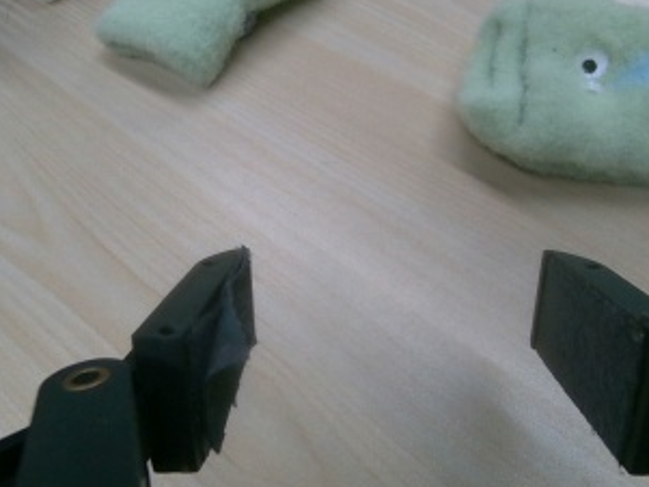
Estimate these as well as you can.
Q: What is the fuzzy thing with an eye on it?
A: A soft, light green fabric item
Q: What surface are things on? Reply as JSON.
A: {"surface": "light wood-grain tabletop"}
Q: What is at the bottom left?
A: It is a black gripper finger.
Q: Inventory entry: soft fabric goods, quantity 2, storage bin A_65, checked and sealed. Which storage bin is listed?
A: The listed storage bin is A_65.
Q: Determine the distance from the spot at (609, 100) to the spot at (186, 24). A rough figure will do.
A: It's about 16 centimetres.
